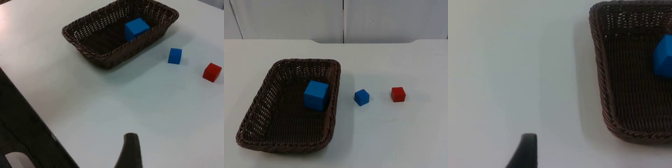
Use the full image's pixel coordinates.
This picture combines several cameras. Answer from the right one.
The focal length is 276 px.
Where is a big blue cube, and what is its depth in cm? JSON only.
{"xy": [663, 55], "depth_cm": 45.8}
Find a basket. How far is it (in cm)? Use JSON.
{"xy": [600, 66], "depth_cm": 43.1}
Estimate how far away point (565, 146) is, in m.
0.419
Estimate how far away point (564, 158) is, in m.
0.407
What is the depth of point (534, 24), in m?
0.601
